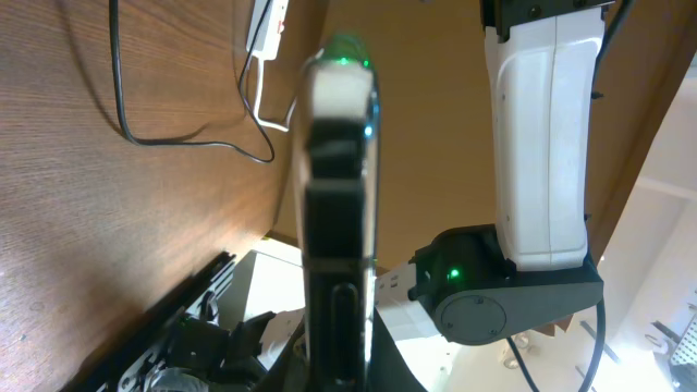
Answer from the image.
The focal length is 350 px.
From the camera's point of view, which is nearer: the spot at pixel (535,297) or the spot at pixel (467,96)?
the spot at pixel (535,297)
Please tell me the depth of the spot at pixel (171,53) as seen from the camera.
31.6 cm
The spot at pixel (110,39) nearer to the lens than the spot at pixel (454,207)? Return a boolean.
true
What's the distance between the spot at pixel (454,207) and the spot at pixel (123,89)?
73.5 cm
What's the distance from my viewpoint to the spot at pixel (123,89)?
27.1 cm
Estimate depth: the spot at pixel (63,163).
23.7 cm
